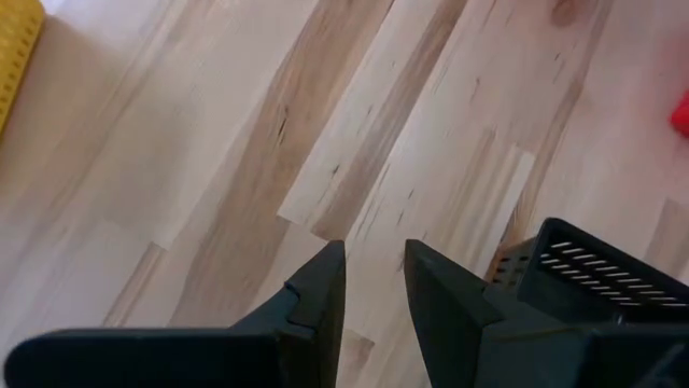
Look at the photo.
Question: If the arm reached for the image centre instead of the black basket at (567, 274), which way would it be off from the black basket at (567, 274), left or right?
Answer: Left.

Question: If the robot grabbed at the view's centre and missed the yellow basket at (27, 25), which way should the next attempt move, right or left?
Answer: Left.

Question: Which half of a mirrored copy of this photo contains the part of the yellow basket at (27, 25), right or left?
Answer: Right.

